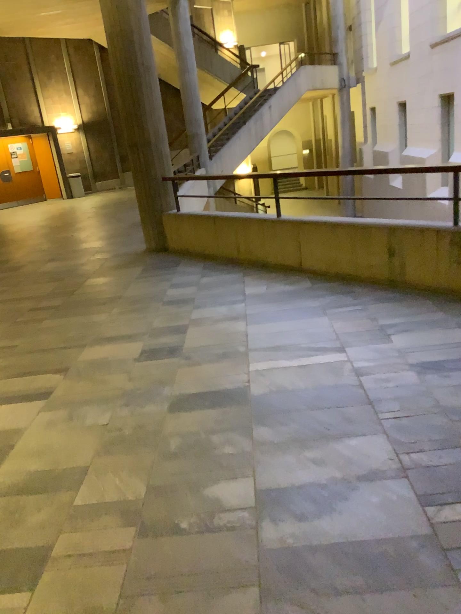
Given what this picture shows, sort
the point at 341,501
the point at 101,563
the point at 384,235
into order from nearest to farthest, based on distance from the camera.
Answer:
the point at 101,563 → the point at 341,501 → the point at 384,235

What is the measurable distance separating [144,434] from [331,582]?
1235 millimetres

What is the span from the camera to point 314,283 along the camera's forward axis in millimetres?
4625

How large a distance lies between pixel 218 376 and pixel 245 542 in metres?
1.31

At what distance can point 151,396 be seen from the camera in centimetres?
291

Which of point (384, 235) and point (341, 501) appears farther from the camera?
point (384, 235)

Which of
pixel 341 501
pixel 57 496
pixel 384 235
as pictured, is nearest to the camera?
pixel 341 501

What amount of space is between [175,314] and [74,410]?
147 centimetres

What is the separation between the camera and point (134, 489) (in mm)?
2143

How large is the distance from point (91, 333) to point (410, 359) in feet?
7.89

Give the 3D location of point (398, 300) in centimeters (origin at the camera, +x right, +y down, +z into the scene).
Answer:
(129, 0, 388)

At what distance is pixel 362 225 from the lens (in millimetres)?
4328

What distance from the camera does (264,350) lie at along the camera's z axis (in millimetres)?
3287

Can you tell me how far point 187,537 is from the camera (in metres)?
1.84

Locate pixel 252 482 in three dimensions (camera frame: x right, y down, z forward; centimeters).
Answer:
(9, 75, 209)

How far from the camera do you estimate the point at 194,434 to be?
2.48 metres

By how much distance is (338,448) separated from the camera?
222cm

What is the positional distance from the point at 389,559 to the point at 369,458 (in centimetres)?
53

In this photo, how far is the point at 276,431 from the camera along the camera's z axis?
2410 mm

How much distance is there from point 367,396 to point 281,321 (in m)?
1.22

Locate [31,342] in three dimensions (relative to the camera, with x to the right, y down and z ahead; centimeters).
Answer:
(-156, 34, 400)

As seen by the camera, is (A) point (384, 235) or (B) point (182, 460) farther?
(A) point (384, 235)
